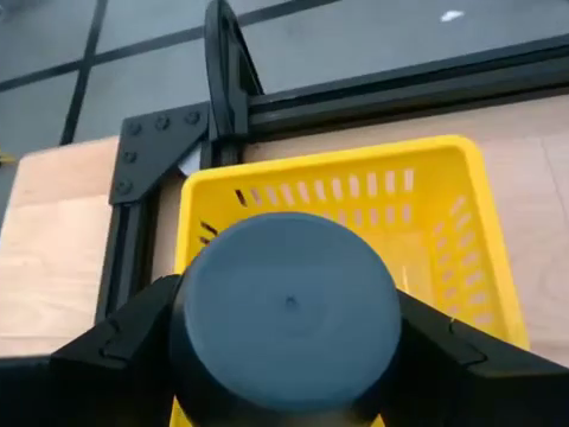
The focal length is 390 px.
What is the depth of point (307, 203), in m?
0.174
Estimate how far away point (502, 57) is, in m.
0.185
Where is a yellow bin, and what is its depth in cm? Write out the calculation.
Position in the image: (403, 190)
Opposite edges: (191, 176), (503, 244)
Apparent span = √((503 - 191)² + (244 - 176)²) = 319 px
True span ≈ 11.8 cm
Depth = focal length · true span / apparent span = 390 · 11.8 / 319 = 14.4 cm
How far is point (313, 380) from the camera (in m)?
0.064
